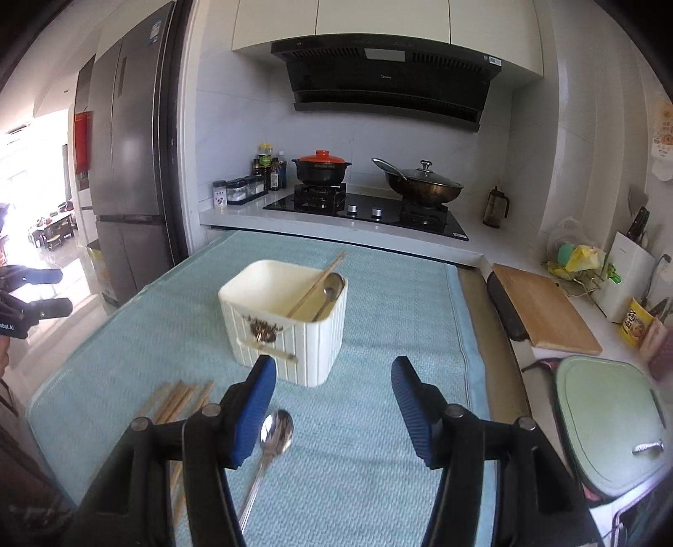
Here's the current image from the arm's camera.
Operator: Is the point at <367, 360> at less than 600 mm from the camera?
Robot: yep
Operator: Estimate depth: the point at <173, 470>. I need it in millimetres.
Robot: 214 mm
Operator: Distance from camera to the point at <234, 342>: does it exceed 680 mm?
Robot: nope
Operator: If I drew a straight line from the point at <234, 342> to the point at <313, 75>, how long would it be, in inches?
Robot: 45.2 in
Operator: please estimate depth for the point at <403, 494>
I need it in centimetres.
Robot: 22.4 cm
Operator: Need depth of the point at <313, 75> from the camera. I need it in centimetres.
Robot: 84.9 cm
